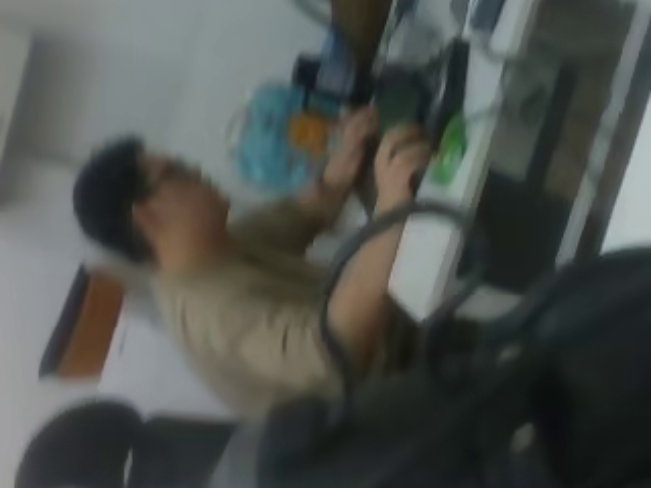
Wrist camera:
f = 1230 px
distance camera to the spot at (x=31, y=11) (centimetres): 236.5
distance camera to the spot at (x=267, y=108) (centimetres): 232.2
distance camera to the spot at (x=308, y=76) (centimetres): 221.6
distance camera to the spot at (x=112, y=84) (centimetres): 243.1
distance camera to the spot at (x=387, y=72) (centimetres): 198.5
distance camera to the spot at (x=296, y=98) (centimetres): 225.4
